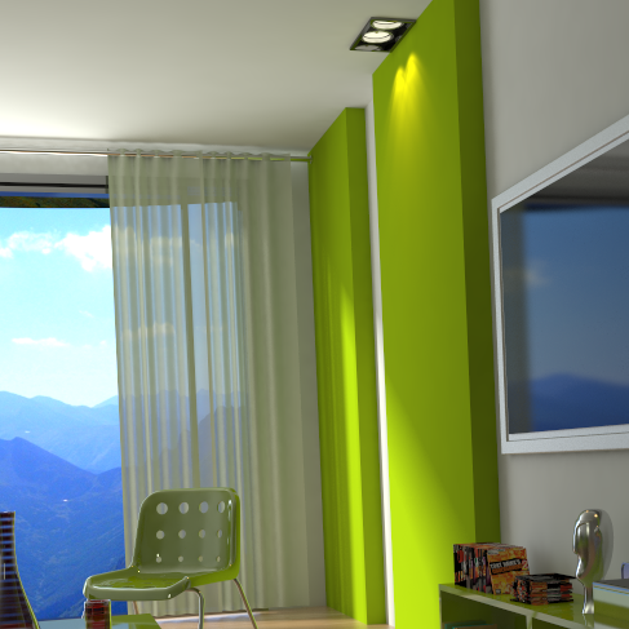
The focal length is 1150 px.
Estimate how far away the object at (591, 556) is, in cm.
326.8
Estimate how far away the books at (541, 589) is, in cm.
356.9
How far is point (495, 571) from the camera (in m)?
3.889
